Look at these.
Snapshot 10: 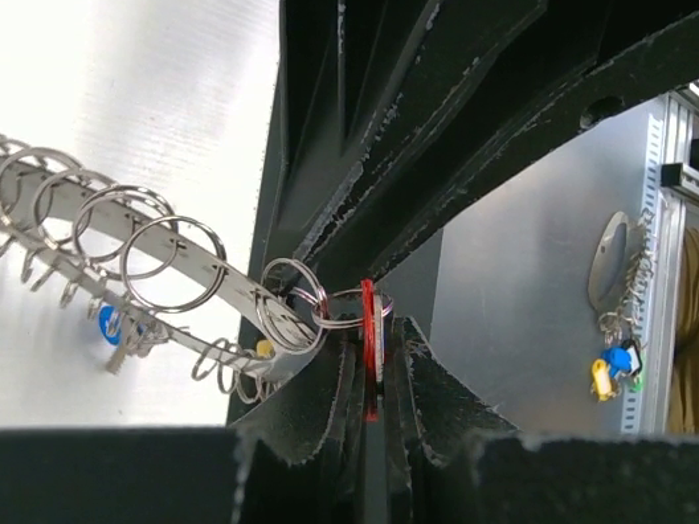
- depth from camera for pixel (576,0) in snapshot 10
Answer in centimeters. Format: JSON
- {"estimate_cm": 10.7}
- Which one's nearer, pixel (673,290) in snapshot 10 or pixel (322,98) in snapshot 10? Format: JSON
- {"estimate": "pixel (322,98) in snapshot 10"}
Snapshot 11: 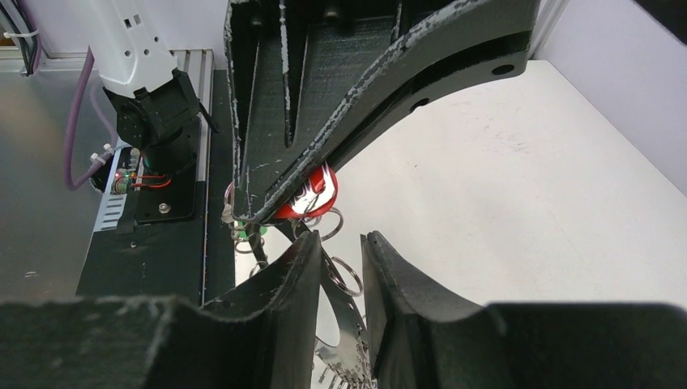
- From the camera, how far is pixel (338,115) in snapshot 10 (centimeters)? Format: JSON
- {"estimate_cm": 13.6}
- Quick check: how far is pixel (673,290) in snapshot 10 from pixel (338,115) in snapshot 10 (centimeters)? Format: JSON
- {"estimate_cm": 72.8}
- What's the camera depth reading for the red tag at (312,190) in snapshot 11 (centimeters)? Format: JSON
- {"estimate_cm": 13.5}
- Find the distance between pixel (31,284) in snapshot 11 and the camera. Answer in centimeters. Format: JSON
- {"estimate_cm": 37.6}
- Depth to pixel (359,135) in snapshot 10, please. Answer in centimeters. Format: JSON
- {"estimate_cm": 13.0}
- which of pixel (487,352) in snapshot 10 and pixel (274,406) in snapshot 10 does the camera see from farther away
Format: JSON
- {"estimate": "pixel (487,352) in snapshot 10"}
